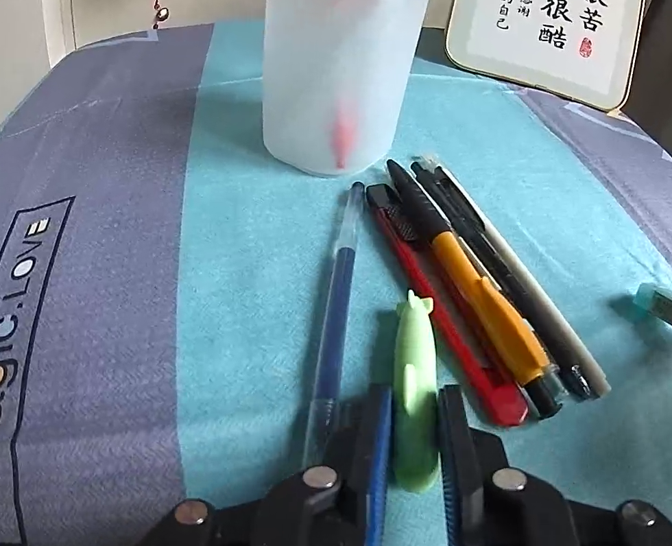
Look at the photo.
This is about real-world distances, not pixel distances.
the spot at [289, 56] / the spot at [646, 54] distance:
93.0 cm
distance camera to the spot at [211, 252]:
16.8 cm
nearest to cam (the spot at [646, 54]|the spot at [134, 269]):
The spot at [134, 269]
